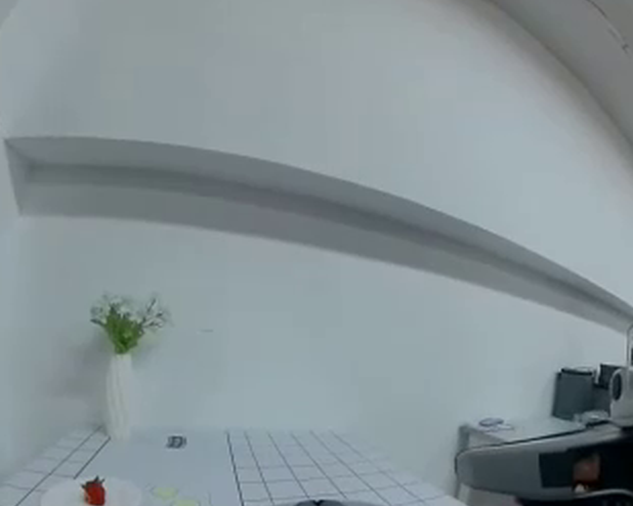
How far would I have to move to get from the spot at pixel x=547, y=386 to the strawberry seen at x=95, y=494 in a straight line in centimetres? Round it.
173
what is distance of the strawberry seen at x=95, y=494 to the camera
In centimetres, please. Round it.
30
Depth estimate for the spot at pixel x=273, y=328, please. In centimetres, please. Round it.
80
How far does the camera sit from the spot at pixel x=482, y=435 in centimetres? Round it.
94
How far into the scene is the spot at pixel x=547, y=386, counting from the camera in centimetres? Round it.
118
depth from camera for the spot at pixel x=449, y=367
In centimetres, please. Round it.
98
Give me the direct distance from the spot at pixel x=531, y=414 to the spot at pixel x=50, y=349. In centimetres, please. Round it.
184
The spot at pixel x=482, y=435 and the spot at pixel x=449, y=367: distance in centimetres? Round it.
32
